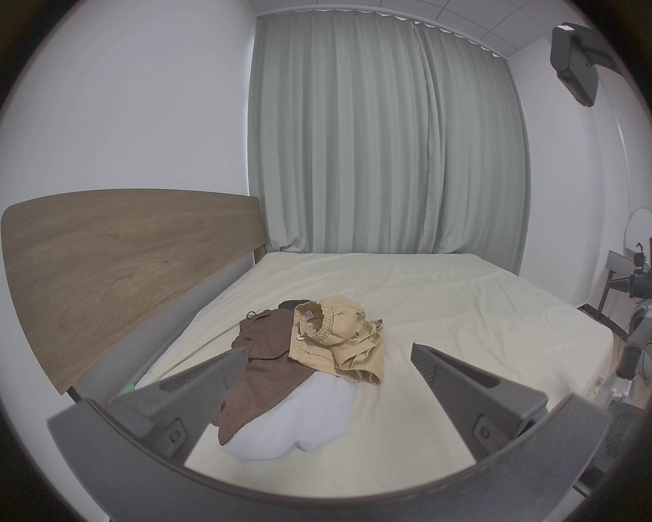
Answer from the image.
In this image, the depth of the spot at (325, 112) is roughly 113.8cm.
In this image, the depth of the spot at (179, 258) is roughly 54.3cm.
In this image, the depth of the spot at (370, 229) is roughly 142.6cm.
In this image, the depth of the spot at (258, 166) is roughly 123.0cm.
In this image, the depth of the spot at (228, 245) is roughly 89.5cm.
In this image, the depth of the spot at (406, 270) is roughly 105.4cm.
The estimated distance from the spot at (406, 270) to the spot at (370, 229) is 51.4cm.
